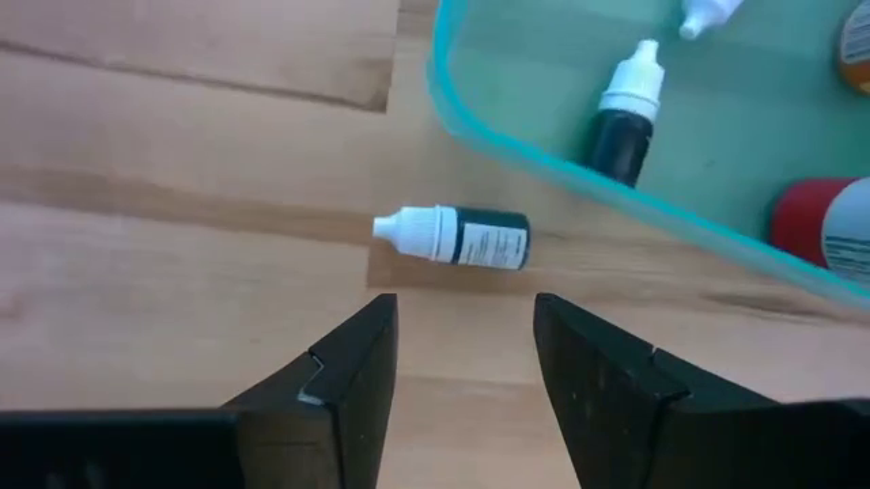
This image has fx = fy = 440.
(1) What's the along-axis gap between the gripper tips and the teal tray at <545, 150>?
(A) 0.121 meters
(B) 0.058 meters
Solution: B
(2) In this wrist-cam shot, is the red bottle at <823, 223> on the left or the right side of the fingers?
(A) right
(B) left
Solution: A
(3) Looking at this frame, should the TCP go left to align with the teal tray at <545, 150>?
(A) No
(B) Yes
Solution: A
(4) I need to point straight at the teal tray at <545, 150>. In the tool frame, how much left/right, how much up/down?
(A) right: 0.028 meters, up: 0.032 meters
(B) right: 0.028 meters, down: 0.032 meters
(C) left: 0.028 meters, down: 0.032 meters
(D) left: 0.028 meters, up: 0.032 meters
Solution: A
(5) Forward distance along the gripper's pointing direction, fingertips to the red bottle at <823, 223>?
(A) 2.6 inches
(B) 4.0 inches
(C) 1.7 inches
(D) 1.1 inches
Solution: C
